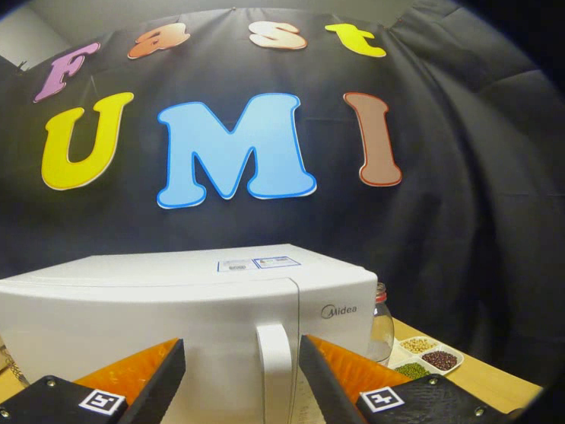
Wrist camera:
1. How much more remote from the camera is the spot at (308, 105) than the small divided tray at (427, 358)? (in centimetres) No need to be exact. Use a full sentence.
The front-to-back separation from the small divided tray at (427, 358) back to the spot at (308, 105) is 27 cm.
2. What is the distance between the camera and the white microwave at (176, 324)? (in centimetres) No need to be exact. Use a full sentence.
The white microwave at (176, 324) lies at roughly 15 cm from the camera.
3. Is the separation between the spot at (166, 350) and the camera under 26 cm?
yes
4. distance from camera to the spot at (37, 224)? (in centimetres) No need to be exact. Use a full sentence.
The estimated depth of the spot at (37, 224) from the camera is 42 cm.
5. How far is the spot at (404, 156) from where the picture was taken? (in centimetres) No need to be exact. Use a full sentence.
The image puts the spot at (404, 156) at a depth of 62 cm.
